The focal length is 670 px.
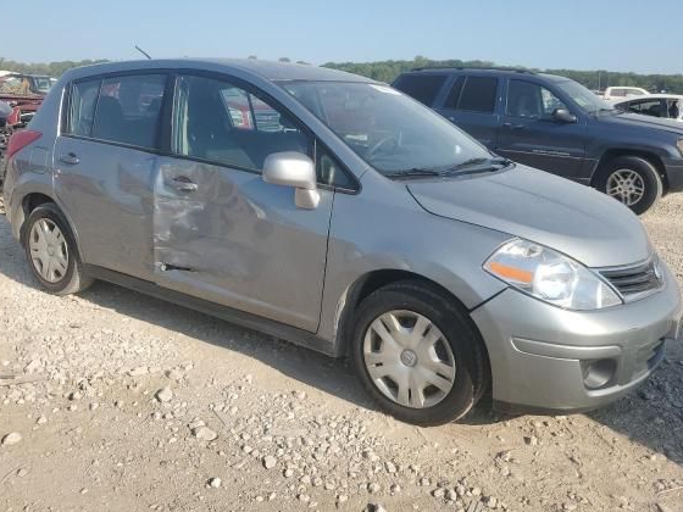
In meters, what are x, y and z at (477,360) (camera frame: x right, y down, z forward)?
(0.61, 0.47, 3.02)

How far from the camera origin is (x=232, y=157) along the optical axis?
3.74 m

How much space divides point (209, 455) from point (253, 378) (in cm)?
75

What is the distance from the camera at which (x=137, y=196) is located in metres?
4.08

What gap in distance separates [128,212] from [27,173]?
4.02 ft

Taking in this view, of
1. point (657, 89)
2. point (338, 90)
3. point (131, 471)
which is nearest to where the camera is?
point (131, 471)

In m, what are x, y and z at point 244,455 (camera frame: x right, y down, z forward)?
(-0.43, 0.89, 3.01)

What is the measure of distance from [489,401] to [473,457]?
1.72 feet

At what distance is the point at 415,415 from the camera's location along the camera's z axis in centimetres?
323

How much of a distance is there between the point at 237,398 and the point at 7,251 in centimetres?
363

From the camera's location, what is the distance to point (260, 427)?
3244 millimetres

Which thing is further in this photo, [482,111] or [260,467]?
[482,111]

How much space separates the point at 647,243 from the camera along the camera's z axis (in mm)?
3432

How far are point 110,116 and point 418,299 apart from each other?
256 centimetres

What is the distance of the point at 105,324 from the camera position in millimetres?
4422

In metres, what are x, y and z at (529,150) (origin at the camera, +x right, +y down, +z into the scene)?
(2.48, -1.39, 8.83)

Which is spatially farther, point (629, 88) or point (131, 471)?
point (629, 88)

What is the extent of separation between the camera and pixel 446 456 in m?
3.05

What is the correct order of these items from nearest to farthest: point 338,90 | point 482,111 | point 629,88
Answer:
point 338,90, point 482,111, point 629,88

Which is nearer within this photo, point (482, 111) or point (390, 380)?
point (390, 380)

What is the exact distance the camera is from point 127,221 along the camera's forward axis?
4.17 metres

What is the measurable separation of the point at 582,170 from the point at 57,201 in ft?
21.1

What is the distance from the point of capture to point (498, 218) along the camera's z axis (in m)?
3.07
